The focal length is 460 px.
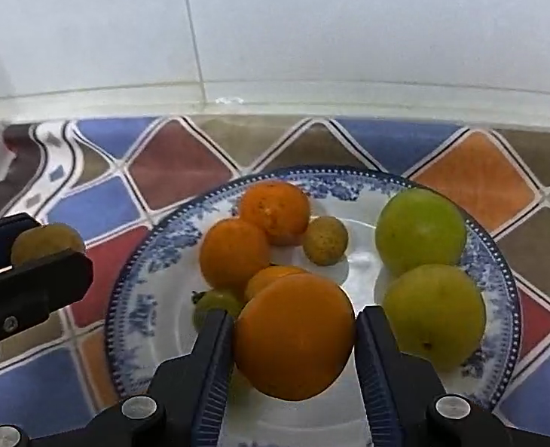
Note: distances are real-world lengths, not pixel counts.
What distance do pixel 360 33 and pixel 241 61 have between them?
0.292ft

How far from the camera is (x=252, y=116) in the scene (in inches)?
12.85

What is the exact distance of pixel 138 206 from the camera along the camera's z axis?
0.33 m

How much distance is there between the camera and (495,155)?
0.28 meters

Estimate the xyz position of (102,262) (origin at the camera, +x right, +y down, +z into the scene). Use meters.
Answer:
(-0.113, 0.027, 0.290)

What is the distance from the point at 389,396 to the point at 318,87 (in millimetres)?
274

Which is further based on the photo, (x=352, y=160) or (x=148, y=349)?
(x=352, y=160)

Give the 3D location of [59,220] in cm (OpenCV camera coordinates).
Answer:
(-16.6, 0.0, 33.0)

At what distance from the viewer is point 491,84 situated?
0.956 ft

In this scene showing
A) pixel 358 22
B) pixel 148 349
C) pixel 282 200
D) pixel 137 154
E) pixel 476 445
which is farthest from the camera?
pixel 137 154

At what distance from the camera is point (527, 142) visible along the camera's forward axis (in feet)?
0.91

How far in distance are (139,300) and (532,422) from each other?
212mm

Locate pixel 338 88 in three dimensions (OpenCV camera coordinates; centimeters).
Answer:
(4.5, -9.6, 32.0)

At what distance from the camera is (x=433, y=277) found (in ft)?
0.63

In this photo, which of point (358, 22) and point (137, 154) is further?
point (137, 154)

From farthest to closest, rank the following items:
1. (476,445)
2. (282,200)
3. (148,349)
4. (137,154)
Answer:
1. (137,154)
2. (282,200)
3. (148,349)
4. (476,445)

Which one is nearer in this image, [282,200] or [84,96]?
[282,200]

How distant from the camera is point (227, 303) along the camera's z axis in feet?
0.73

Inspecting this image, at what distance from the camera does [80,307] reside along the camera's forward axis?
0.862 feet

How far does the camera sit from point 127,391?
0.20 m

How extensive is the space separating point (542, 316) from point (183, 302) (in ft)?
0.65

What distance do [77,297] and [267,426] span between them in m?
0.10

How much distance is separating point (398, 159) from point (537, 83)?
0.390 ft
